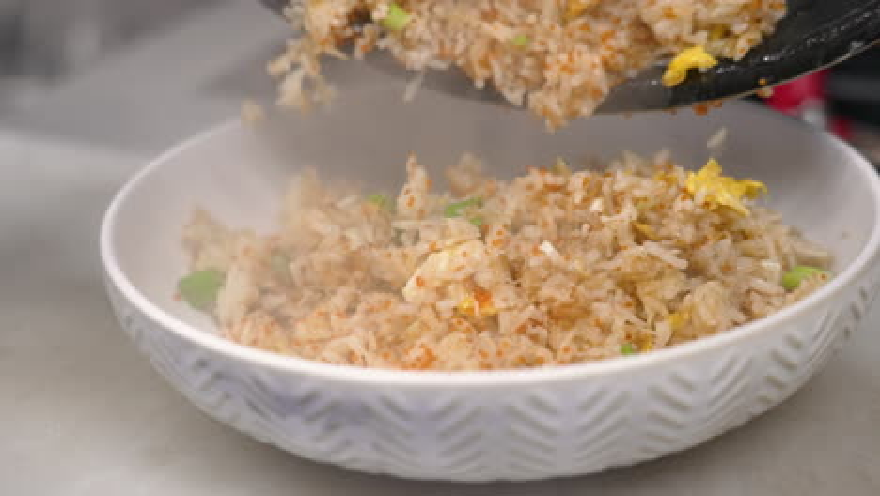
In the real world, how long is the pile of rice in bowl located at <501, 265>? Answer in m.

It measures roughly 0.172 meters.

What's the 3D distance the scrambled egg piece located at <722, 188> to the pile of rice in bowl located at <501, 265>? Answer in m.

Somewhere around 0.064 meters.

